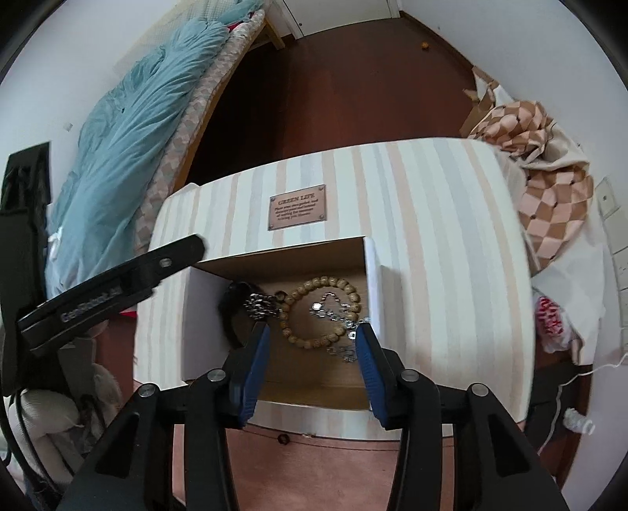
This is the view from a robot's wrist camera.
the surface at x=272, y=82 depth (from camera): 120.4 centimeters.
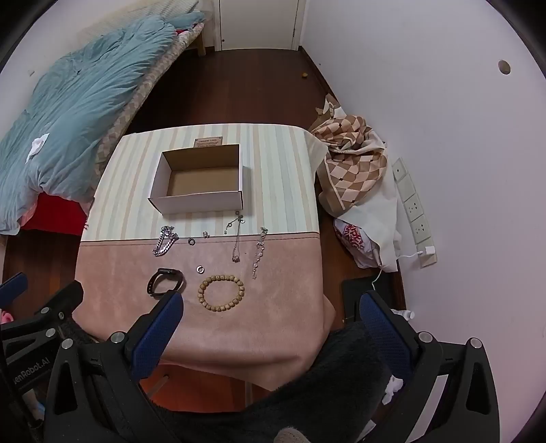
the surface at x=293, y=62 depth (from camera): 157.3 centimeters.
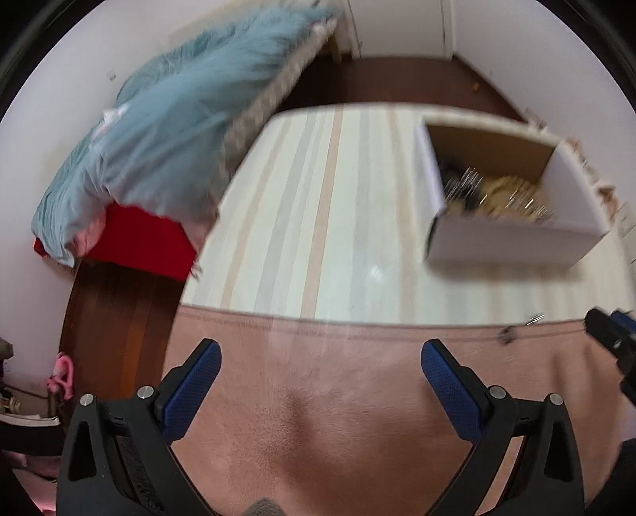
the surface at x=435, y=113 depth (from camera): 29.1 centimeters.
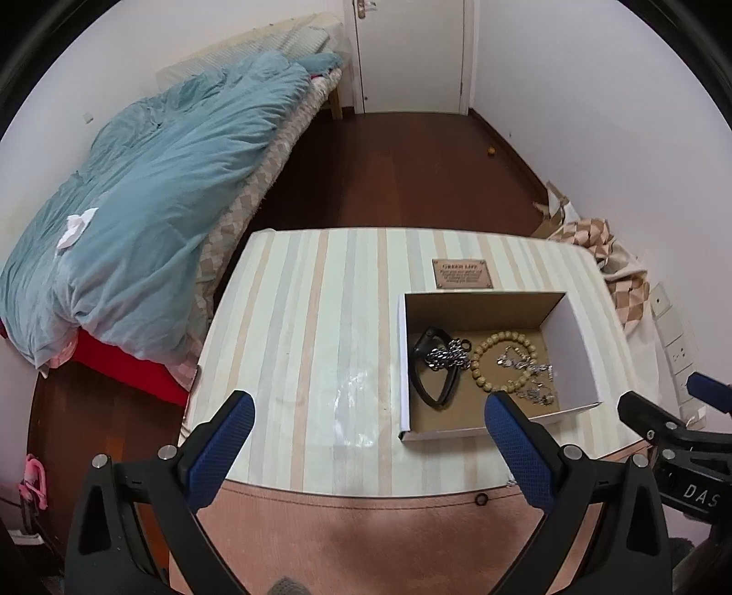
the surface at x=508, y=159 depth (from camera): 137.0 centimeters.
